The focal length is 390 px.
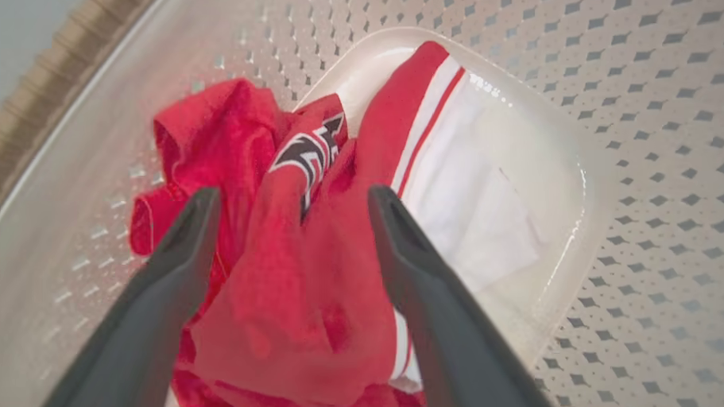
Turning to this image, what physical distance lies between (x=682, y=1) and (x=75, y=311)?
0.262 m

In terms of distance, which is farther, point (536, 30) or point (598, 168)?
point (598, 168)

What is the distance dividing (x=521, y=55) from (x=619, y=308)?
137mm

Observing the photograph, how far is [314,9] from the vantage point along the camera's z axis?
0.175 meters

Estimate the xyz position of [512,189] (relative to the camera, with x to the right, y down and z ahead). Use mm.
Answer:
(88, -9, 243)

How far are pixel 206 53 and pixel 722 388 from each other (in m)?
0.215

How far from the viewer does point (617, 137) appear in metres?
0.227

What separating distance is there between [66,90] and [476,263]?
8.19 inches

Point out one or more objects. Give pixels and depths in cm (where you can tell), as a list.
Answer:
- oval cream perforated basket (633, 15): 17.5 cm
- soft red clothing (290, 309)

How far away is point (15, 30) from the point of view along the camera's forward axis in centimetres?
23.5

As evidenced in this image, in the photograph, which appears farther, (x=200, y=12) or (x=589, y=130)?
(x=589, y=130)

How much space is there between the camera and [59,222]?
0.115 metres

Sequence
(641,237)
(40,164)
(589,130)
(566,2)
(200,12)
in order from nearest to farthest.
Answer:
(40,164), (200,12), (566,2), (641,237), (589,130)

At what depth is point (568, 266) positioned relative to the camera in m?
0.238

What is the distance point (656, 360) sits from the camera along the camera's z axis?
0.174 m

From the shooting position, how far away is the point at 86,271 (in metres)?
0.136

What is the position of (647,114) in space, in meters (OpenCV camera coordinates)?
(0.141, -0.045, 0.208)

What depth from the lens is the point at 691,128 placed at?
0.627ft
